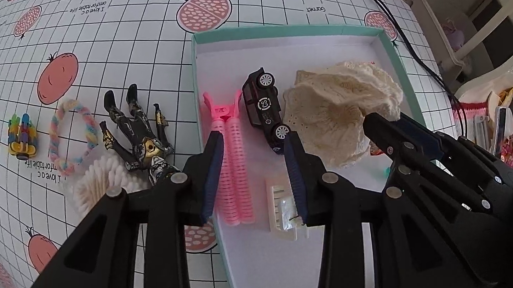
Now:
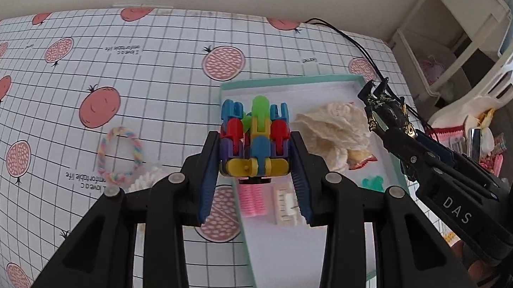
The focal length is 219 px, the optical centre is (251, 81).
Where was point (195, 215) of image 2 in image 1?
on the gripper
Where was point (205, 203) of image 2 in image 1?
on the gripper
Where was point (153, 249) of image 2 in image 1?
on the gripper
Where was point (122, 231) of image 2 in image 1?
on the gripper
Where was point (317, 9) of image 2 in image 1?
out of view
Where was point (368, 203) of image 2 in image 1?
on the gripper
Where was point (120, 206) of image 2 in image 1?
on the gripper
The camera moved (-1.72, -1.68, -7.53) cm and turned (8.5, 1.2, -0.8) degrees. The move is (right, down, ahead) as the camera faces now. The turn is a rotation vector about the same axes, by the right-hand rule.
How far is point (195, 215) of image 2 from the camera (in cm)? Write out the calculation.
Same point in image 1: it moves with the camera, so can't triangulate
Depth by eye ≈ 6.4 cm
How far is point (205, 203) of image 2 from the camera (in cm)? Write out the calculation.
Same point in image 1: it moves with the camera, so can't triangulate
Depth by eye ≈ 7.4 cm
